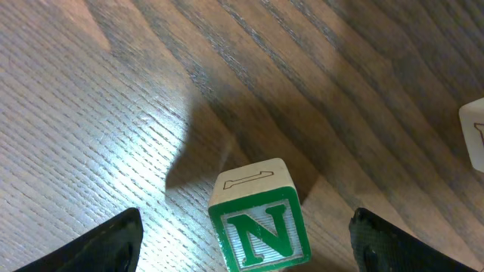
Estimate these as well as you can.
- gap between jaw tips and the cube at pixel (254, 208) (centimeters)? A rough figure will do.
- Roughly 2 cm.
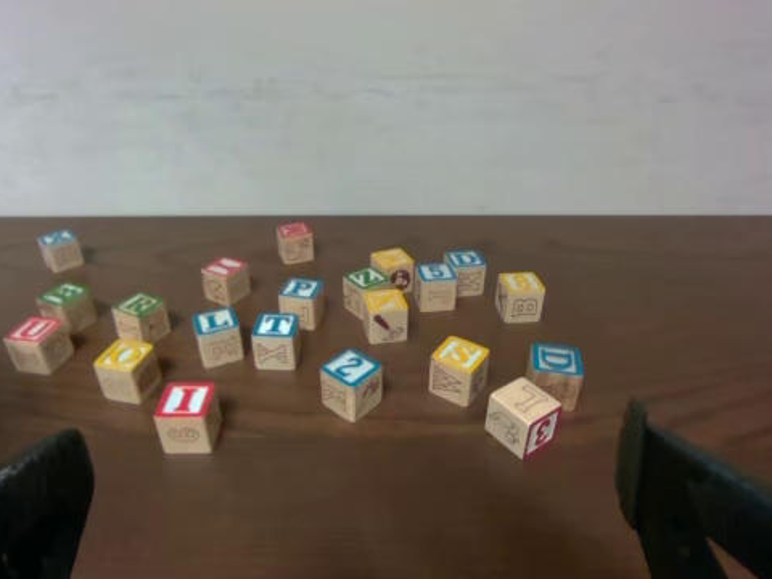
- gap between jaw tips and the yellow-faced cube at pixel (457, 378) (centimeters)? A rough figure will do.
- Roughly 26 cm.
